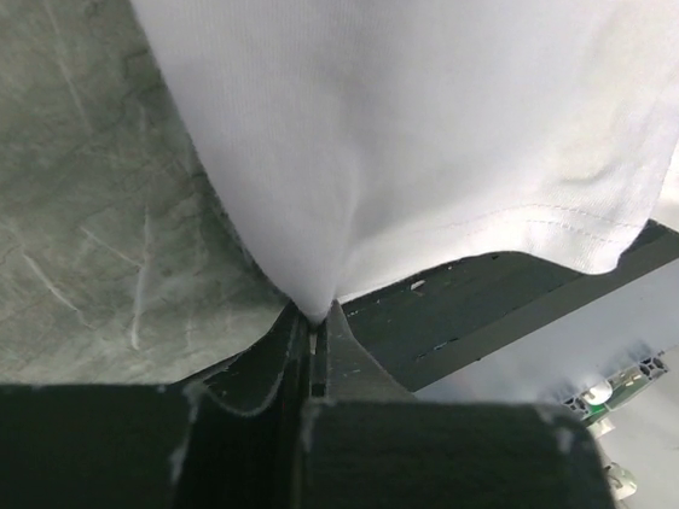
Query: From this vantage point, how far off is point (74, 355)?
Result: about 12.5 cm
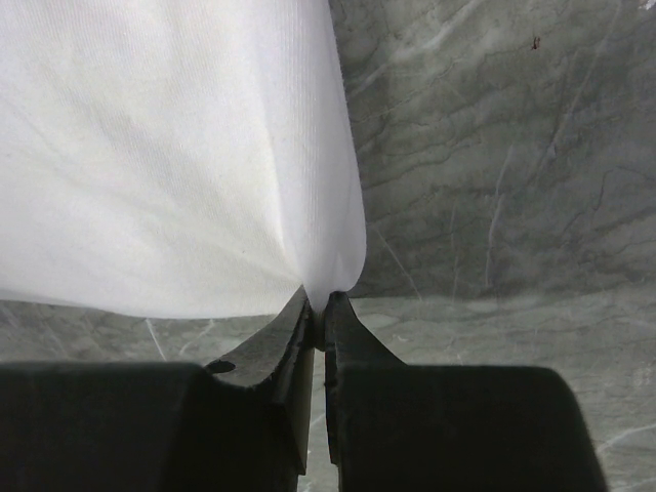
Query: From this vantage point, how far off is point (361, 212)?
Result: about 12.5 cm
